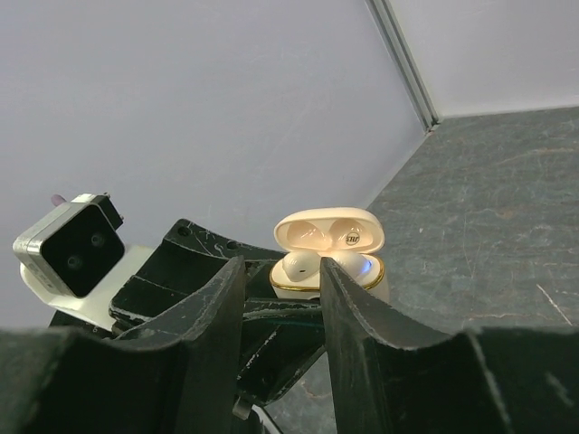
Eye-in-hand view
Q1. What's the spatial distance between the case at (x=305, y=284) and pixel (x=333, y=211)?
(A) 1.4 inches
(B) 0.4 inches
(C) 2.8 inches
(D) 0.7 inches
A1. (A)

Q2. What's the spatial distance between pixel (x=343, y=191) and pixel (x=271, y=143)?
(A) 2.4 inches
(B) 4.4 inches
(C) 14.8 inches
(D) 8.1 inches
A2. (D)

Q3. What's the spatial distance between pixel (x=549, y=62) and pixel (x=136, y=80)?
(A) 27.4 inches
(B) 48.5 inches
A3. (A)

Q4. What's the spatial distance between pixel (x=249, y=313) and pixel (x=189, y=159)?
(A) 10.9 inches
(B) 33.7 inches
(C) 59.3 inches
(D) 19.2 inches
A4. (D)

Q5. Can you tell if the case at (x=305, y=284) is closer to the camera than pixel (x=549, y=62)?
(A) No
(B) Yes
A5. (B)

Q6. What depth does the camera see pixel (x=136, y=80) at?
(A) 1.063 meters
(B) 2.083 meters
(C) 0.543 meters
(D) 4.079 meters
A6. (C)

